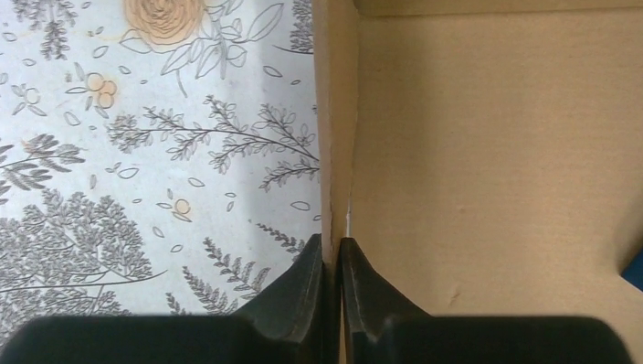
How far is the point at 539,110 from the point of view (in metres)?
0.150

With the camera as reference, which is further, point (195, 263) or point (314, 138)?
point (195, 263)

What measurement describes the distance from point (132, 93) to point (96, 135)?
0.096ft

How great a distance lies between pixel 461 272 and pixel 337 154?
75mm

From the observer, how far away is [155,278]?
19.9 centimetres

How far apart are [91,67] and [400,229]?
0.163m

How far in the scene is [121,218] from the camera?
19.9 centimetres

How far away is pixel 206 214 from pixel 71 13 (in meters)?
0.113

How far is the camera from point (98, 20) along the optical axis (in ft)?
0.619

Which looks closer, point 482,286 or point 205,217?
point 482,286

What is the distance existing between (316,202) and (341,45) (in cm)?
6.8

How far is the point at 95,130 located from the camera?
19.6 centimetres

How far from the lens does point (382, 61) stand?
0.523ft

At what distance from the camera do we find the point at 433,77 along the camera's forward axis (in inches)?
6.16

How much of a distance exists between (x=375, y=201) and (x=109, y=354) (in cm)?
14.0

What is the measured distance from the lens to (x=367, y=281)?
98 millimetres

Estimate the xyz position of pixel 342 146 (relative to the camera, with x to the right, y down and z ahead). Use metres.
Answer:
(0.008, -0.013, 0.145)

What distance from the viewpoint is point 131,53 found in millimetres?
187

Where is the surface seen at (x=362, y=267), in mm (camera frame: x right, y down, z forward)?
(11, 24, 109)

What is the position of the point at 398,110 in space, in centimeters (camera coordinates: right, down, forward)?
(3.2, -2.9, 16.0)
